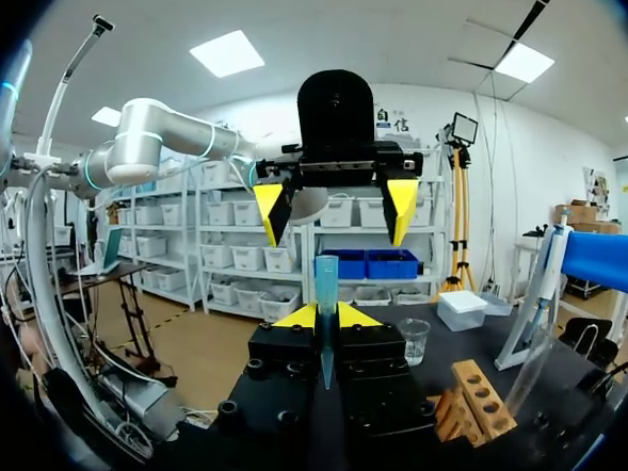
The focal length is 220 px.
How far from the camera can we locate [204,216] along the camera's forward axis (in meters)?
2.420

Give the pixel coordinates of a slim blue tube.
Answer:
[324, 283]

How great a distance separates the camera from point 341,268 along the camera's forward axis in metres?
1.780

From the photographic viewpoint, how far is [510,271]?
77.20 inches

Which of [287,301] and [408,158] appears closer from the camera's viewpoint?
[408,158]

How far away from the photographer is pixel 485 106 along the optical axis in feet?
6.056

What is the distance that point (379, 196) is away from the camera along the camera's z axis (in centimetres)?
211.9

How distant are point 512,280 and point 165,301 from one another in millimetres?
4269

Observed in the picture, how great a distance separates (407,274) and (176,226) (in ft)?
7.729

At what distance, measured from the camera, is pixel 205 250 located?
2.110 metres

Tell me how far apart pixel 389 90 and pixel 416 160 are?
2648mm

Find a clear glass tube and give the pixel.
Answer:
(532,367)

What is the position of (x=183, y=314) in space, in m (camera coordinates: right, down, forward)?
(-1.440, 0.889, 2.073)

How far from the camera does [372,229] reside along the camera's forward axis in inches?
67.66

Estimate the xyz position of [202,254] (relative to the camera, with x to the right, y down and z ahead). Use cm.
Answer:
(-118.0, 20.8, 216.0)

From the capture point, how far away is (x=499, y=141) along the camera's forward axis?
73.52 inches

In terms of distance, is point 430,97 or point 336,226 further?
point 430,97

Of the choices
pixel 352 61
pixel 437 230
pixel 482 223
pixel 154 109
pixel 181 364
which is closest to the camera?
pixel 154 109

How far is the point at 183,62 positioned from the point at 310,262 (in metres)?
2.449

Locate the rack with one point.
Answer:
(472, 400)
